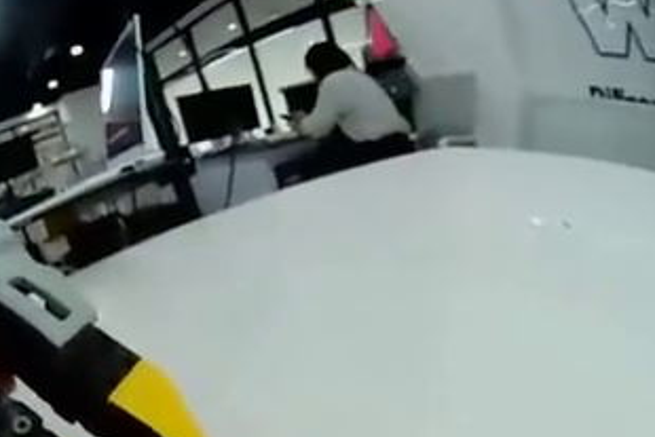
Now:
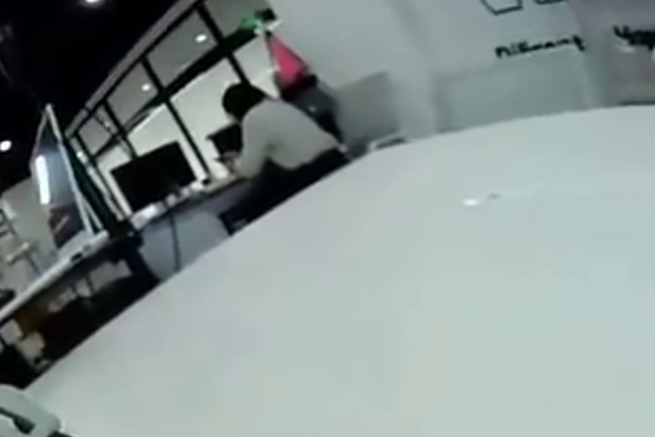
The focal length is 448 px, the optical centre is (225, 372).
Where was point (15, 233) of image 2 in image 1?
[66, 137]
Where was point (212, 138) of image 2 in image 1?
[285, 91]
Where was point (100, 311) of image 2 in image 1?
[132, 231]
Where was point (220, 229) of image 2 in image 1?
[272, 180]
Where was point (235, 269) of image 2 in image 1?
[291, 219]
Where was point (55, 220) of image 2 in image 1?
[112, 131]
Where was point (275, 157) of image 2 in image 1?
[344, 125]
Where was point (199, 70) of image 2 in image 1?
[290, 24]
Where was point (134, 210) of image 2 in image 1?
[190, 140]
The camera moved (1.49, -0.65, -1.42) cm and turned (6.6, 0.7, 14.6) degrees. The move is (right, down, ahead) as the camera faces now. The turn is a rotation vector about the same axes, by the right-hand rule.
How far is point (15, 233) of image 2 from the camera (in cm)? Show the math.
Same point in image 1: (66, 137)
Lens distortion: too large to triangulate
Depth ≈ 448.1 cm
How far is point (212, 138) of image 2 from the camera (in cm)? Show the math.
Same point in image 1: (285, 91)
Lens distortion: too large to triangulate
Depth ≈ 325.5 cm
